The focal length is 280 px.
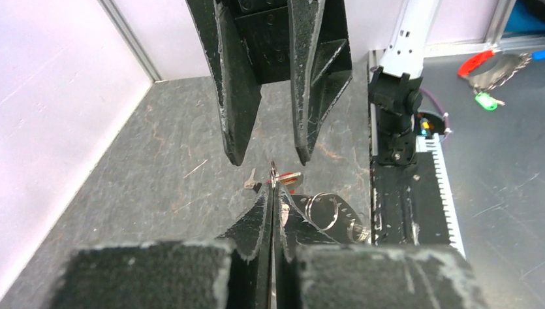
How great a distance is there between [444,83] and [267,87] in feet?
1.468

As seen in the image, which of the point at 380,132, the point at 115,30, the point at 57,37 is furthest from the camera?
the point at 115,30

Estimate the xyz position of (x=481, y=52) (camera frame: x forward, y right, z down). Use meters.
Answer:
(0.675, 0.512, -0.249)

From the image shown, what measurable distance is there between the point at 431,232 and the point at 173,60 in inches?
34.88

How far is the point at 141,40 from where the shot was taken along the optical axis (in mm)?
910

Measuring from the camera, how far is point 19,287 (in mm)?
573

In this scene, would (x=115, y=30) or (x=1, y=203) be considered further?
(x=115, y=30)

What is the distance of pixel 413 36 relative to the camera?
43.4cm

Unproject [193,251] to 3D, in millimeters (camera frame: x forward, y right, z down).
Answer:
(34, -9, 12)

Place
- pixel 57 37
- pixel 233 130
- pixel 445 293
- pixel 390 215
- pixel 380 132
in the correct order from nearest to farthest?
1. pixel 445 293
2. pixel 233 130
3. pixel 390 215
4. pixel 380 132
5. pixel 57 37

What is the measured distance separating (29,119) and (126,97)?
0.290 meters

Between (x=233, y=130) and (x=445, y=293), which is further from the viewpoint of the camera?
(x=233, y=130)

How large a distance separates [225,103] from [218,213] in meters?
0.452

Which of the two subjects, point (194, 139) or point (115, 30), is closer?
point (194, 139)

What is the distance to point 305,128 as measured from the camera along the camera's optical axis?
136 millimetres

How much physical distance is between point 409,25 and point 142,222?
62.1cm

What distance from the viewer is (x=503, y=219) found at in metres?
0.431

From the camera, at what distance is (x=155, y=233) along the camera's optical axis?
0.575 m

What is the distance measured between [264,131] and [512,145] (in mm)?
500

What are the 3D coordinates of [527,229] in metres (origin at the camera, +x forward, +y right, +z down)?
(0.415, 0.385, 0.113)

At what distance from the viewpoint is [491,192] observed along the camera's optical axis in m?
0.464

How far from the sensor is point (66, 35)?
0.722 meters

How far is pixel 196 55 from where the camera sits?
0.913 meters
